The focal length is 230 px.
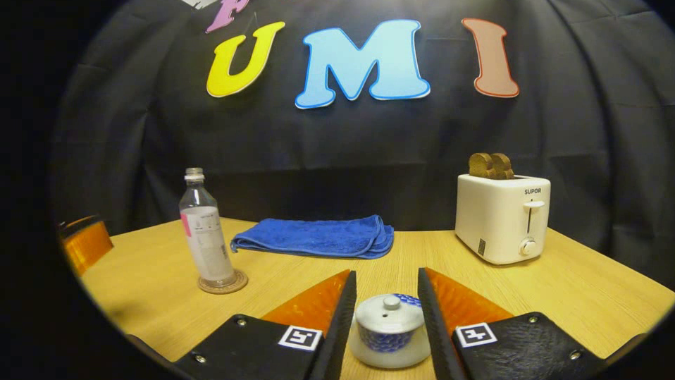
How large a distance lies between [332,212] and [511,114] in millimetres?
573

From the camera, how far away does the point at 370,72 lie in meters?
0.505

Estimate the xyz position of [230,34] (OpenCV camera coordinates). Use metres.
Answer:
(-0.466, -0.650, 0.600)

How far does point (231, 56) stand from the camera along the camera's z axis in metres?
0.593

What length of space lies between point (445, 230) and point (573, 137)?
498 millimetres

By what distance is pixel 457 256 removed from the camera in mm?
369

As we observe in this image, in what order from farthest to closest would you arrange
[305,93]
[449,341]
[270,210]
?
[270,210], [305,93], [449,341]

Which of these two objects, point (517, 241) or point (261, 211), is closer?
point (517, 241)

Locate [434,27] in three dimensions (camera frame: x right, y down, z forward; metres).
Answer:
(0.248, -0.532, 0.440)

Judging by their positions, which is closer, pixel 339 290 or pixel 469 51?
pixel 339 290

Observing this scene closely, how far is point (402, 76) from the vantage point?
48.6 cm

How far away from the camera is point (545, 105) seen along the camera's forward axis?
38.4 centimetres

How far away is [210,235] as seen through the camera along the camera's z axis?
272 millimetres

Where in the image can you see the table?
(587, 297)

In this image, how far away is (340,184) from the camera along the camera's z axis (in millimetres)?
573

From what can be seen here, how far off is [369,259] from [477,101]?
50.3cm

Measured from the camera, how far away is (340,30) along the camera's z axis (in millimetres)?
515

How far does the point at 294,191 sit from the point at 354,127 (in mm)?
250
